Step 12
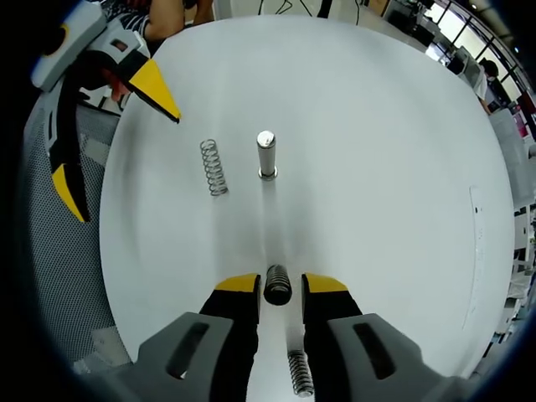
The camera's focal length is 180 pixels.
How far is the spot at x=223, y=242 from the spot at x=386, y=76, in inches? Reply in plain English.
They're about 13.5 inches apart.
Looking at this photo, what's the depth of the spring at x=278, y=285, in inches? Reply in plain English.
Maybe 4.0 inches.
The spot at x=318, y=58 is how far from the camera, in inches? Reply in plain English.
7.9 inches from the camera.
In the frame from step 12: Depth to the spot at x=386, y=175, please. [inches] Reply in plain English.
Close to 6.4 inches.
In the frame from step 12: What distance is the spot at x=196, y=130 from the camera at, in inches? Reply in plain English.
About 6.6 inches.
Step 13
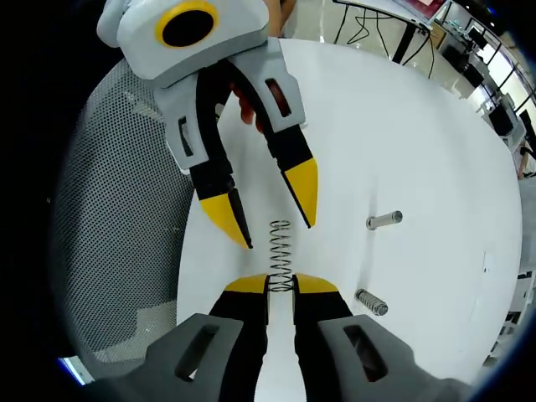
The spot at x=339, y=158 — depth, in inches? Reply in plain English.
Roughly 8.4 inches.
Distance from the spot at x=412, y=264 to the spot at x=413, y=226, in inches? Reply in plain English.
That's roughly 2.0 inches.
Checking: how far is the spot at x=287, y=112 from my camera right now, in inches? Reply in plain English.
That's 3.9 inches.
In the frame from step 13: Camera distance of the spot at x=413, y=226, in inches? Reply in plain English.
Approximately 7.3 inches.
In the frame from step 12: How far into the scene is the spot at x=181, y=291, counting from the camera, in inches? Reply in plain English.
5.2 inches, roughly.
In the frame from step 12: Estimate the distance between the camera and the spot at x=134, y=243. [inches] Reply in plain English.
It's 5.5 inches away.
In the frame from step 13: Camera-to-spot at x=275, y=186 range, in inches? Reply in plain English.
Depth: 8.2 inches.
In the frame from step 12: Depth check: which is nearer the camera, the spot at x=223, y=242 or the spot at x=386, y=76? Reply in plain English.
Closer: the spot at x=223, y=242
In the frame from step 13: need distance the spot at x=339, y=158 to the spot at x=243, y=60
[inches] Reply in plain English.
About 6.7 inches apart.
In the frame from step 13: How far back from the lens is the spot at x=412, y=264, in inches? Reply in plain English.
I'd estimate 6.8 inches.
